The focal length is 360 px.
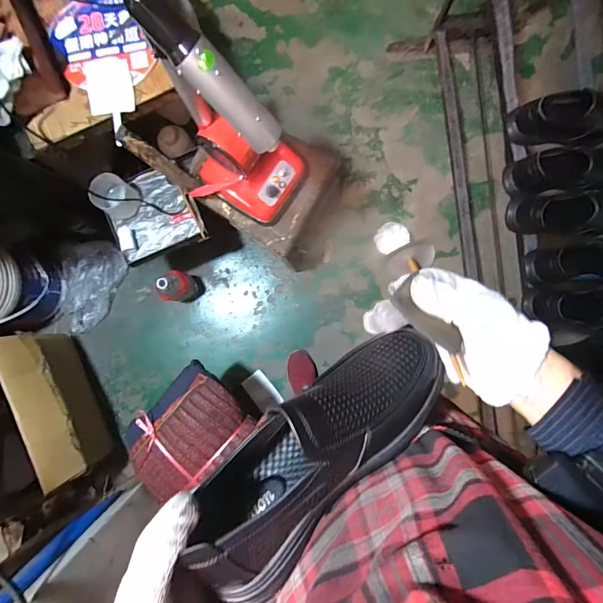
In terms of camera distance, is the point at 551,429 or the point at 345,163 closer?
the point at 551,429

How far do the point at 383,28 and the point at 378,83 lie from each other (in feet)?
0.803

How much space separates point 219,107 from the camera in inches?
21.78

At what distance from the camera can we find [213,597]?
262mm

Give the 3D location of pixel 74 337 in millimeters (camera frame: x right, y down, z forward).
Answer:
(-803, 130, 1291)

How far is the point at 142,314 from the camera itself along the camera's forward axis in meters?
1.323

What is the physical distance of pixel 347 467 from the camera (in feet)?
0.891

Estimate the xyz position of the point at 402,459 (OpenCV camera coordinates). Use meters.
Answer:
(0.083, 0.131, 0.293)

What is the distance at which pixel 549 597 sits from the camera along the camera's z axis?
0.507 feet

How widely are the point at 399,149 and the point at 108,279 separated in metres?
1.158

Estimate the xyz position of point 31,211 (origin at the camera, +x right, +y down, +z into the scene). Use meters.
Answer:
(-0.827, -0.276, 1.125)

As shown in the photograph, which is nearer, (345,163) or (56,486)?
(56,486)

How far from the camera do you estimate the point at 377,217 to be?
52.30 inches

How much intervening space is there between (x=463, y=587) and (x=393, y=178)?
4.361 feet

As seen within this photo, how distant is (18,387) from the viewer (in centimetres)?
94.5

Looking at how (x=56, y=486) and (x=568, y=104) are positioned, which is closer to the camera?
(x=568, y=104)

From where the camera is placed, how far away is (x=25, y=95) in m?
0.755

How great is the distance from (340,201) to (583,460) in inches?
45.27

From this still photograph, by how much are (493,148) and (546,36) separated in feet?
2.224

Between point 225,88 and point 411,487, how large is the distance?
55.9 cm

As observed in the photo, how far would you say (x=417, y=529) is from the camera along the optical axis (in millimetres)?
221

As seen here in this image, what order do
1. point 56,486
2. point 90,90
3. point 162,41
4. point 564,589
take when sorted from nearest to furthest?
point 564,589 → point 162,41 → point 90,90 → point 56,486

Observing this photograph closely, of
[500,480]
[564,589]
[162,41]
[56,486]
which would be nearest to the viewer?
[564,589]
